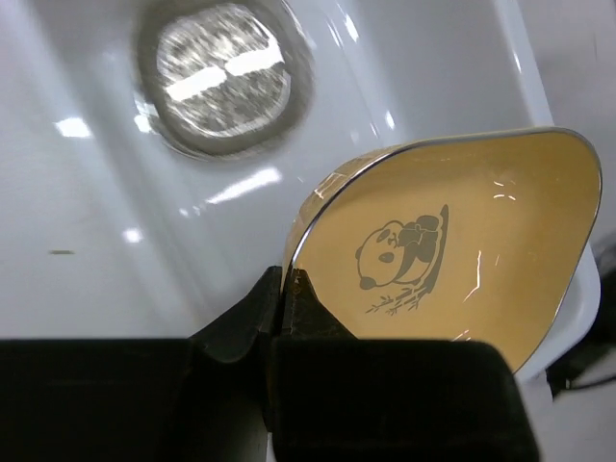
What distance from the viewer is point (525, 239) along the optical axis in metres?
0.191

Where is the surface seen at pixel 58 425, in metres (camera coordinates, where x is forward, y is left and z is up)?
(0.030, 0.019, -0.015)

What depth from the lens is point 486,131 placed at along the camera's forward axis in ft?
1.111

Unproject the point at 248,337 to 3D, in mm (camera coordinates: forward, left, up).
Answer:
(80, 11, -22)

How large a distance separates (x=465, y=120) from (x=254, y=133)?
19.8 cm

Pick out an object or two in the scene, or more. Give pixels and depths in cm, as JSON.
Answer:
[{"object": "yellow-orange plate", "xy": [452, 242], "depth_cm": 19.3}, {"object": "round speckled plate", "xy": [223, 81], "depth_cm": 33.5}]

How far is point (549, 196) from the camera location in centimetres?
17.5

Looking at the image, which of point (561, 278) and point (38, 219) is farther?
point (38, 219)

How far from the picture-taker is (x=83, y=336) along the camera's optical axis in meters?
0.322

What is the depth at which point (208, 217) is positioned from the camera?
0.350m

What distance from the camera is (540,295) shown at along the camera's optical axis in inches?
7.57

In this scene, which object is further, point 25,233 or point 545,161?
point 25,233

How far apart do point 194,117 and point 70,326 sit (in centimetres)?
20.7

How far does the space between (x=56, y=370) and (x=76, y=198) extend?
1.089ft

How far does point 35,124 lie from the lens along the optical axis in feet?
0.996

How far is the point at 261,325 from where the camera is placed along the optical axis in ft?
0.286

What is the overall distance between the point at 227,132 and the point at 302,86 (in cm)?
9.1

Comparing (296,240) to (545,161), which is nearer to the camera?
(296,240)
